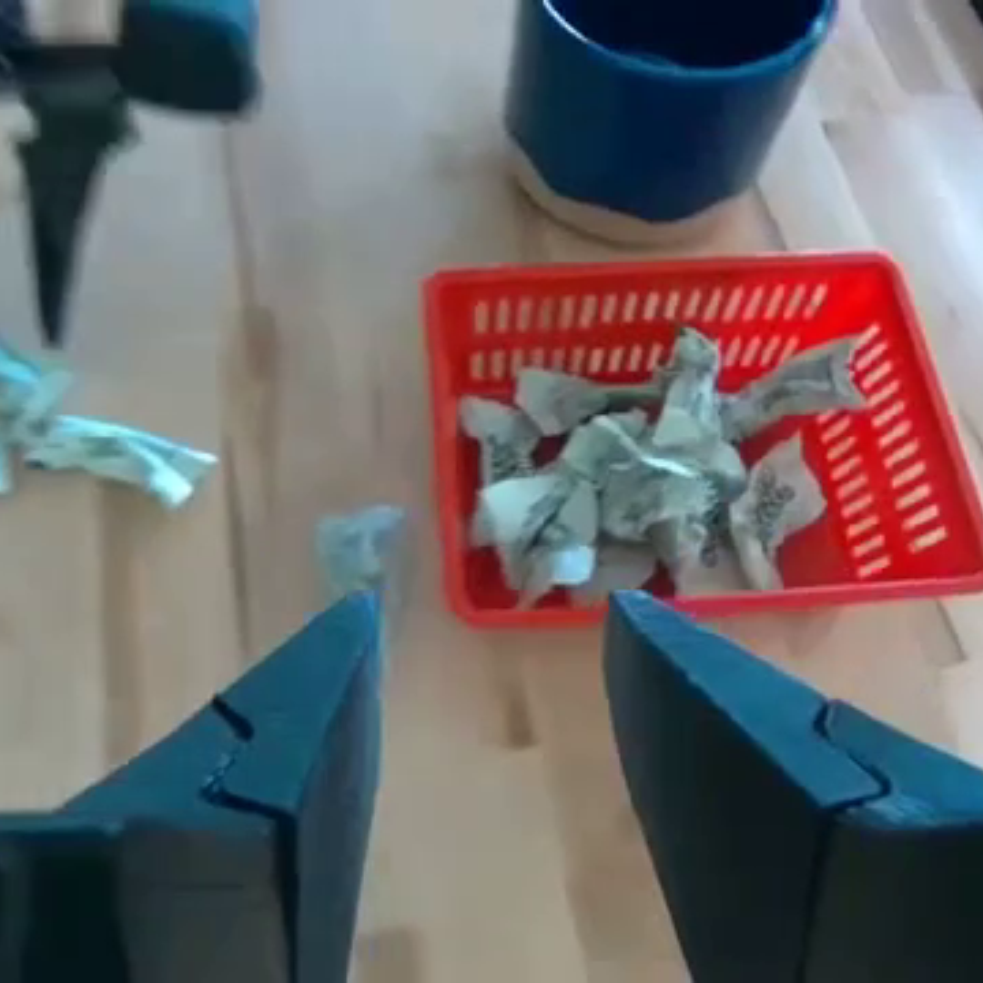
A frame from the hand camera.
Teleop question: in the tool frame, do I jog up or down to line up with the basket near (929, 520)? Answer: Down
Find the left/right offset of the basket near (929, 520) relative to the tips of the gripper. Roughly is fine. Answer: Right 14 centimeters
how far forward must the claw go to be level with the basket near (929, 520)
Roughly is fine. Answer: 15 centimeters
